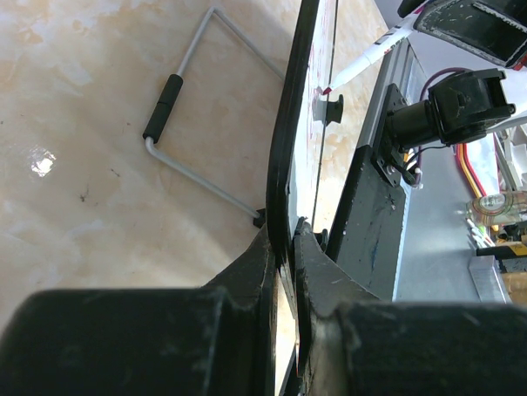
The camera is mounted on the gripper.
- the marker at column 403, row 30 left/right from fingers: 70 millimetres to the right
- fingertip approach distance the marker at column 403, row 30: 123 millimetres
